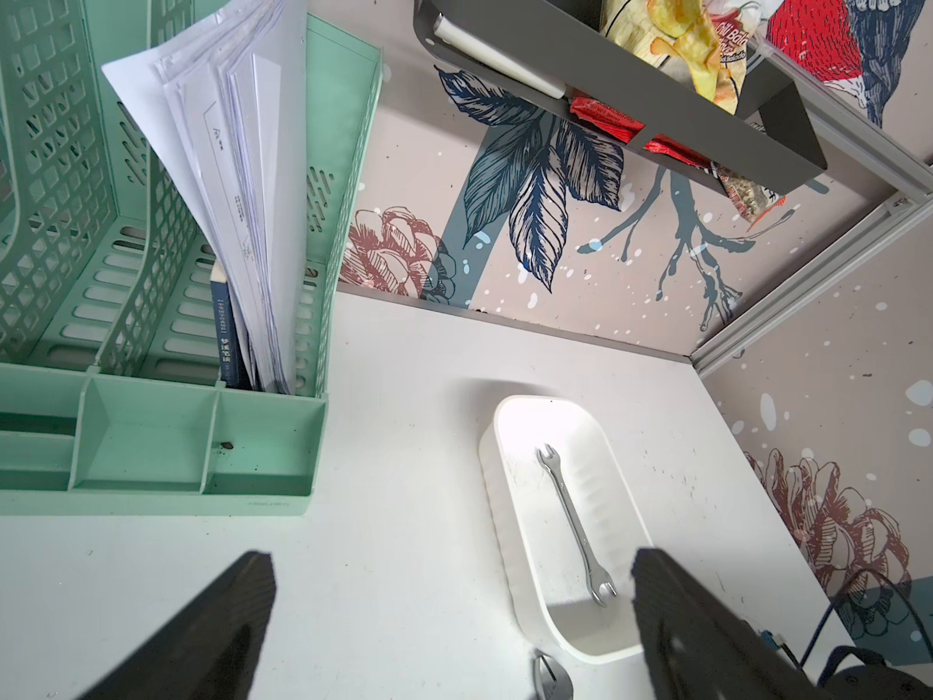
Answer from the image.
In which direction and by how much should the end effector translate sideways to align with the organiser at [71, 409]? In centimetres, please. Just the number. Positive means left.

29.4

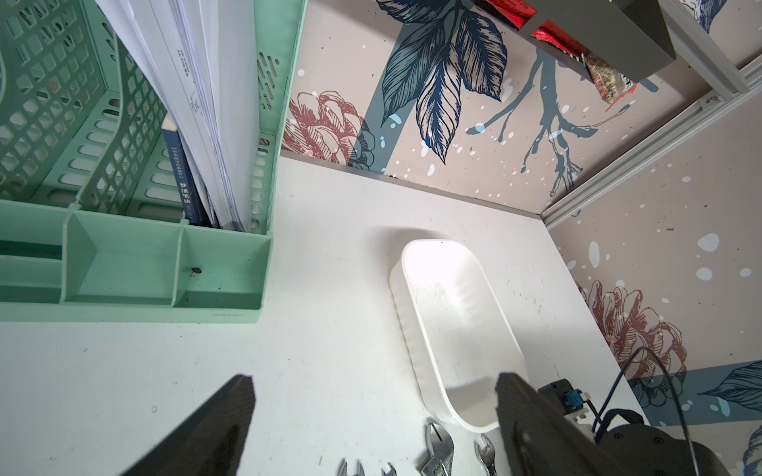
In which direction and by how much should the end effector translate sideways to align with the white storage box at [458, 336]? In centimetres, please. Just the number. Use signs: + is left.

-13.8

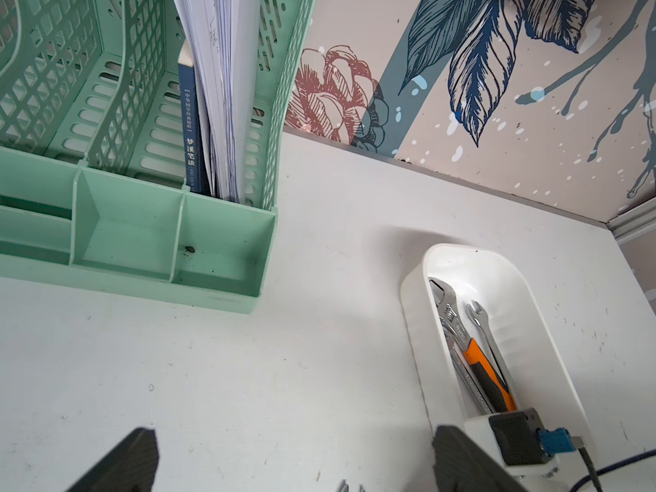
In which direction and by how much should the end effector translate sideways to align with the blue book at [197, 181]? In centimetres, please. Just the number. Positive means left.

8.8

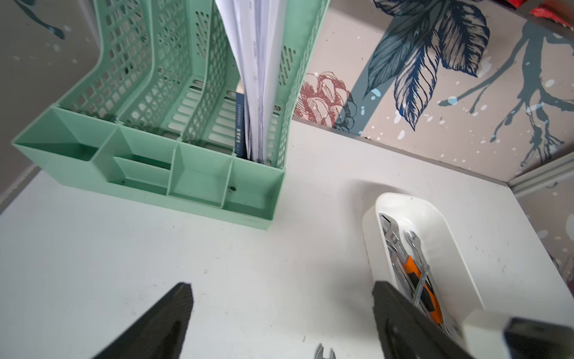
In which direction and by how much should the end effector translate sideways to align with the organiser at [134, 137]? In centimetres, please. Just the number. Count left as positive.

22.0

